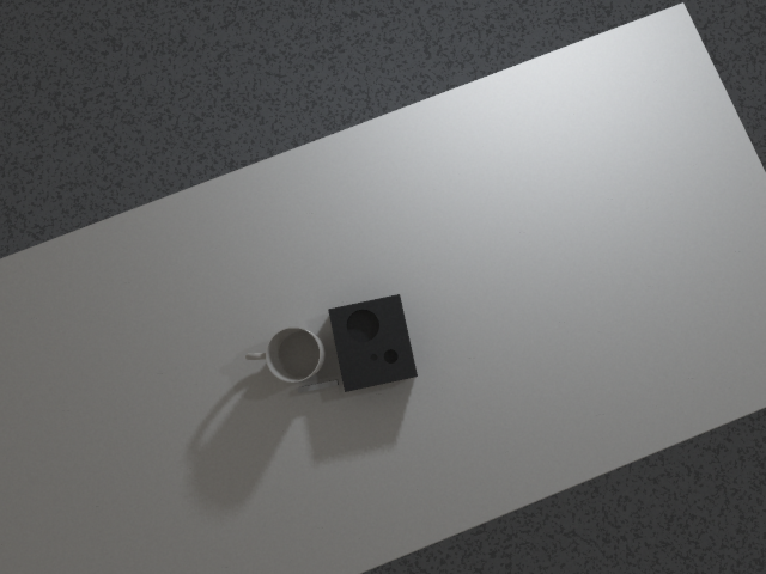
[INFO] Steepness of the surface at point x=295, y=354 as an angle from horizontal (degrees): 0
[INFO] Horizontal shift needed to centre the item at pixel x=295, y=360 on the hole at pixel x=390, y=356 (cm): 14
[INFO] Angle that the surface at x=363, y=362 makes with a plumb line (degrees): 90
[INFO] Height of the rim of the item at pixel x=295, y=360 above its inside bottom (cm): 8
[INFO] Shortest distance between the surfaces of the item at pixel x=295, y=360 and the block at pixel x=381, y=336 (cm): 2
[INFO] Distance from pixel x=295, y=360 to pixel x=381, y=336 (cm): 15
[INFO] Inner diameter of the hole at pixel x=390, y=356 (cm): 2
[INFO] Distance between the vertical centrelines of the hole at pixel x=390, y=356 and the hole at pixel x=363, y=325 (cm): 6
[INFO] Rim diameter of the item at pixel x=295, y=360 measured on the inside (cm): 8
